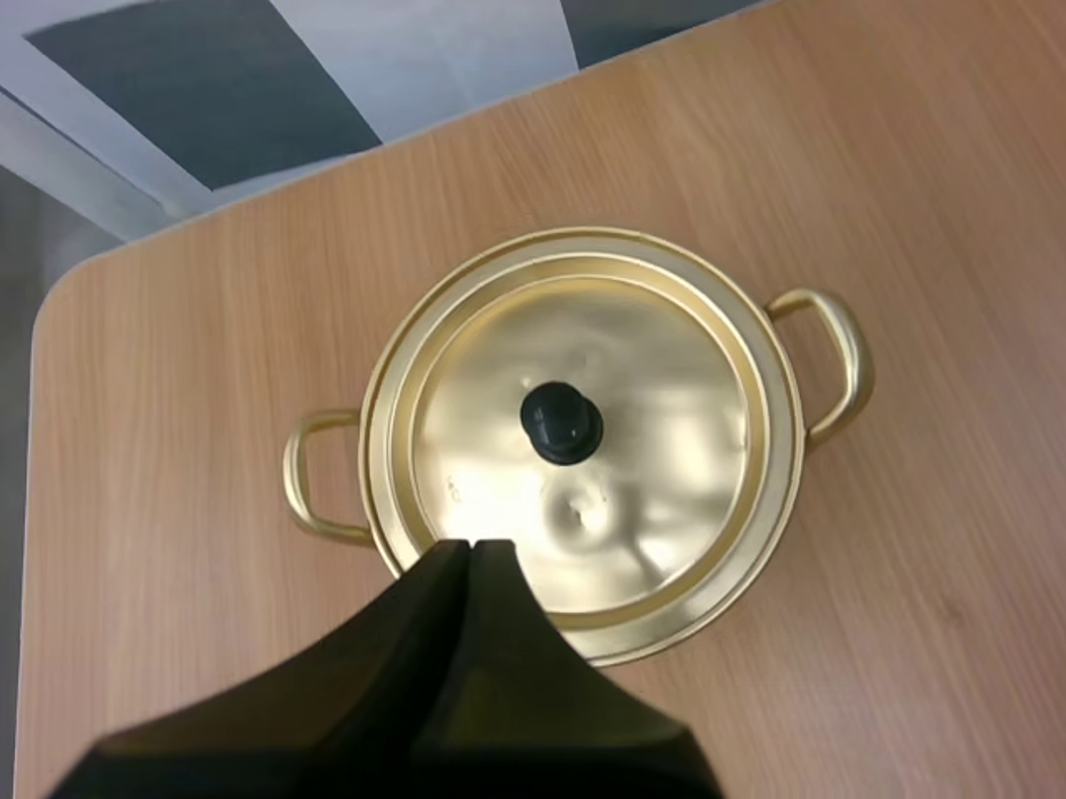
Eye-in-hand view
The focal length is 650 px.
line length the knob @ (562,421) to the lid @ (667,433):
0.05 m
distance camera to the lid @ (667,433):
0.24 m
